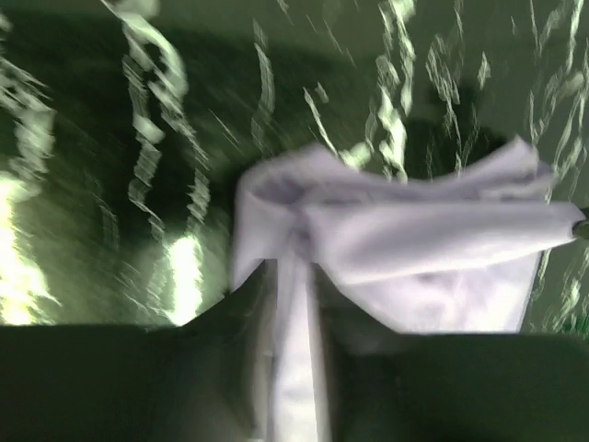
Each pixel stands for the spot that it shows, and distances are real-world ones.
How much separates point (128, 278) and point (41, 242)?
0.038 metres

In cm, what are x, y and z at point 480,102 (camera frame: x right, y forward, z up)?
(12.7, 24.4, 8.3)

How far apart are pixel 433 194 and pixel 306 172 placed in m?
0.084

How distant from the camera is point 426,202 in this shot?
0.205 metres

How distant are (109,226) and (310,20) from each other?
134 millimetres

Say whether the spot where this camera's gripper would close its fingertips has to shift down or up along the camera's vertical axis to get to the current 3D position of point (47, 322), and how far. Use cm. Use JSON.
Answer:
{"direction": "down", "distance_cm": 2.4}

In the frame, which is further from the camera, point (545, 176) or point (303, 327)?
point (545, 176)

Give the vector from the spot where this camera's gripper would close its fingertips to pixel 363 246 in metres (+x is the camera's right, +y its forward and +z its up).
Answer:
(0.037, 0.038, 0.008)

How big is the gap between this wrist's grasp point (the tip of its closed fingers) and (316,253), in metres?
0.034

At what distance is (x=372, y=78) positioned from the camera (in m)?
0.197

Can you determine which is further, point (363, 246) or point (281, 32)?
point (363, 246)

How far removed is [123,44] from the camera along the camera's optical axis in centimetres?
14.0

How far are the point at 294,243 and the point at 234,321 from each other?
0.284 ft

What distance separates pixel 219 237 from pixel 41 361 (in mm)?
151

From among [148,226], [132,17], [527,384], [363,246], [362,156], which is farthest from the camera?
[362,156]

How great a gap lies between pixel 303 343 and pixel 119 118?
0.142 metres

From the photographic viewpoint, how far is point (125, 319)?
0.568ft

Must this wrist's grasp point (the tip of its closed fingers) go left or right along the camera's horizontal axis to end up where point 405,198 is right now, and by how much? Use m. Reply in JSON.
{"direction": "right", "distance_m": 0.063}

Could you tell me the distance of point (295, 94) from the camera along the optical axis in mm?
180

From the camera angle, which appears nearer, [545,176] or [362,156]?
[362,156]

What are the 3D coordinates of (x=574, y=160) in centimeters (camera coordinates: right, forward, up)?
(25.7, 32.6, 5.9)

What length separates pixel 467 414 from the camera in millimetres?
34

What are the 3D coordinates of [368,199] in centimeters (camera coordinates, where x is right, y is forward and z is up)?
(3.8, 18.8, 1.3)

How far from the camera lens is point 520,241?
245 millimetres

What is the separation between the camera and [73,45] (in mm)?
132

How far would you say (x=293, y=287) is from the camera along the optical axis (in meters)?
0.191

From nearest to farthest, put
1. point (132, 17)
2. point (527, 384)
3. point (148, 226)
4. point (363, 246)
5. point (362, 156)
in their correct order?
point (527, 384) → point (132, 17) → point (148, 226) → point (363, 246) → point (362, 156)
